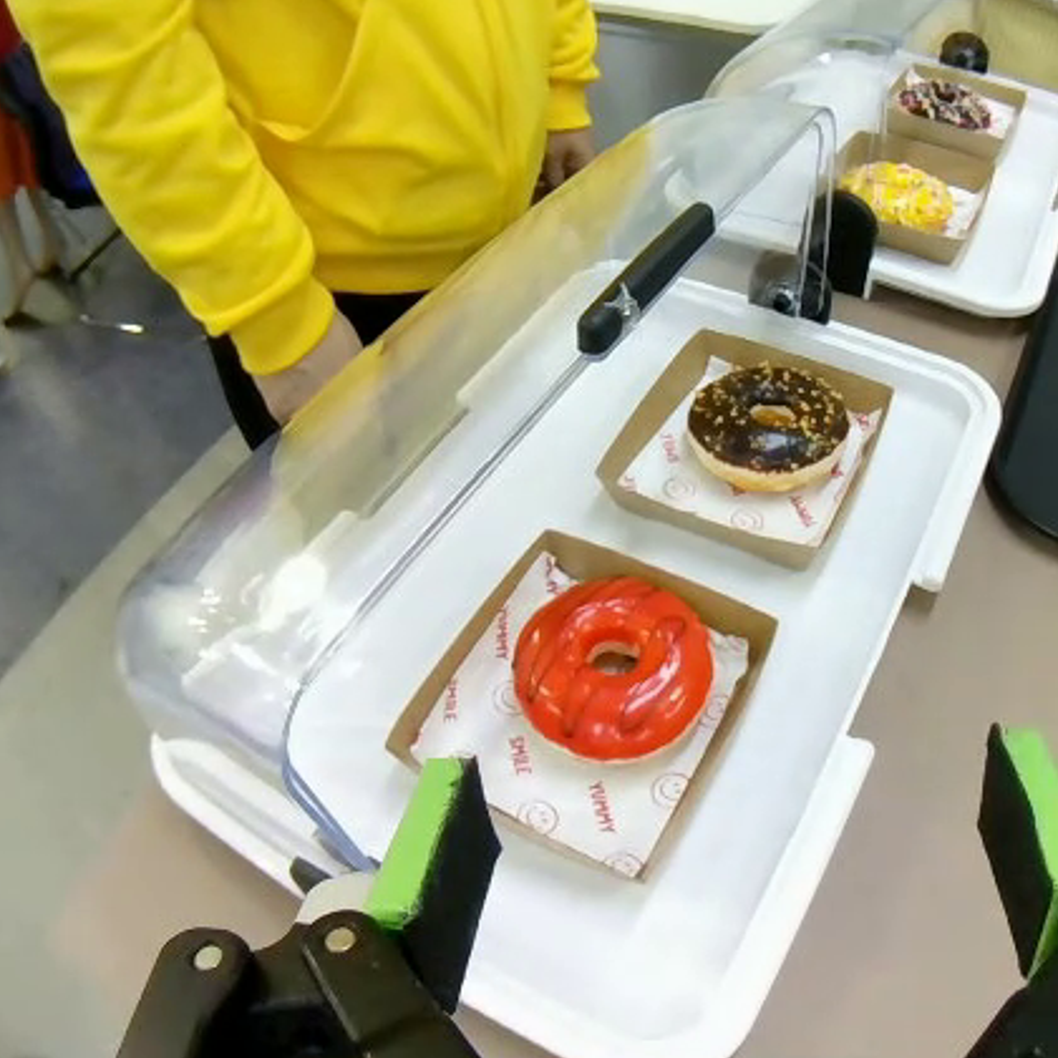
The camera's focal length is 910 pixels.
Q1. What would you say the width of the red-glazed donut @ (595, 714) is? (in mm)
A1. 89 mm

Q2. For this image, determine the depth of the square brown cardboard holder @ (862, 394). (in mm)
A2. 554 mm

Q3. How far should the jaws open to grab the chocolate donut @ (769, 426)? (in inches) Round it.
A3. 4 in

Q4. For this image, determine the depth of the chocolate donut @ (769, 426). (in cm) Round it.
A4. 52 cm

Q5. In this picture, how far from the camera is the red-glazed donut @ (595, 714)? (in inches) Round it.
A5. 15 in

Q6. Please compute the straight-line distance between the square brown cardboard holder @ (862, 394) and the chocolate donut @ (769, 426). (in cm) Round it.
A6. 7 cm

